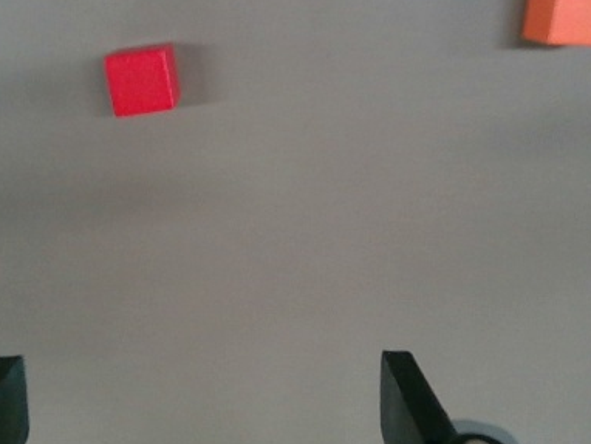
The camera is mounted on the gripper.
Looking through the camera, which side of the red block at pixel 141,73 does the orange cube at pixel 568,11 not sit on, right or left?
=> Left
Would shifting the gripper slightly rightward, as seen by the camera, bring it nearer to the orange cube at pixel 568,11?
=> Yes
